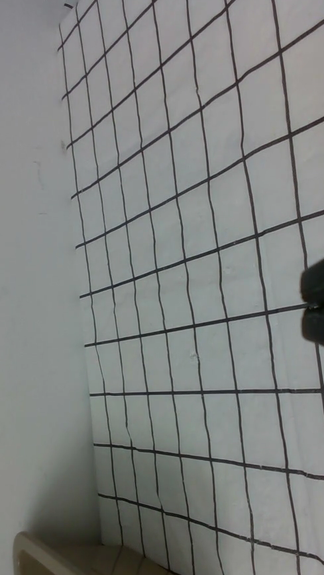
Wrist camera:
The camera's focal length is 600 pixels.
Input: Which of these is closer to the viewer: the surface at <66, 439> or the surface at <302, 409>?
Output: The surface at <302, 409>.
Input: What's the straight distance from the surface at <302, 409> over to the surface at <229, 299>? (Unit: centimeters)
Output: 9.3 cm.
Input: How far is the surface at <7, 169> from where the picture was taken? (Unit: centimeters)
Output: 57.9 cm.
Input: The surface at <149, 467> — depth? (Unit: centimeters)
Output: 50.2 cm.
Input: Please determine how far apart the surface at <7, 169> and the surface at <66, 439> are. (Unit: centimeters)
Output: 26.3 cm.
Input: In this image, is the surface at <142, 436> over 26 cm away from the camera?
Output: Yes.
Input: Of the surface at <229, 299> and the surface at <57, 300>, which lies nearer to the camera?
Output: The surface at <229, 299>.
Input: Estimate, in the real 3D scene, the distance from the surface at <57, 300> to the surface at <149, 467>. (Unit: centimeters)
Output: 19.0 cm.
